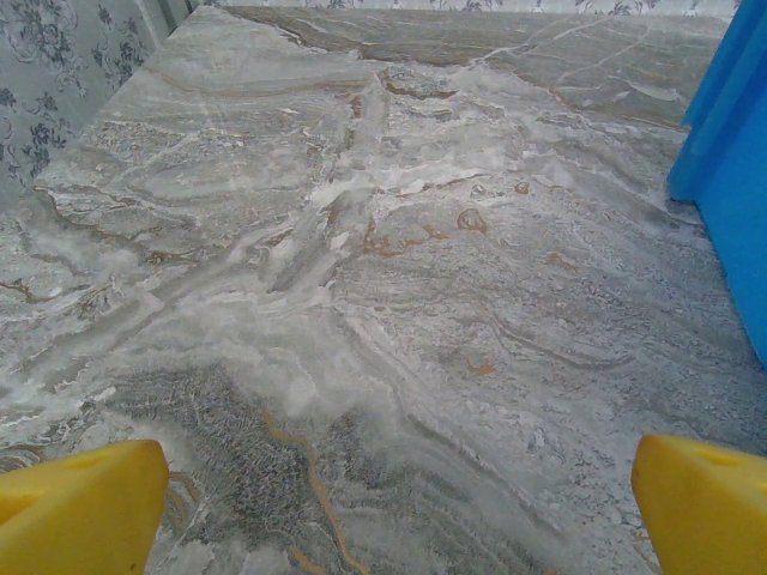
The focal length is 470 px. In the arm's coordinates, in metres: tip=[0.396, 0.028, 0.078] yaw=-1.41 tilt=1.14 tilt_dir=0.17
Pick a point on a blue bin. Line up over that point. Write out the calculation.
Blue bin: pixel (720, 168)
Spot straight below the gripper: (401, 535)
Offset right in the image ≈ 0.131 m
Offset up in the image ≈ 0.127 m
Image right, in the arm's axes = (cos(yaw), sin(yaw)) = (cos(-1.41), sin(-1.41)) = (0.160, -0.987)
Image up, in the arm's axes = (-sin(yaw), cos(yaw)) = (0.987, 0.160)
Move = offset right × image right + offset up × image up = 0.131 × (0.160, -0.987) + 0.127 × (0.987, 0.160) = (0.146, -0.109) m
Target = tip + move = (0.396, 0.028) + (0.146, -0.109) = (0.542, -0.081) m
Length of the move = √(0.146² + (-0.109)²) = 0.182 m
Lined up before moving (within 0.02 m)? 0.182 ≥ 0.02, so no
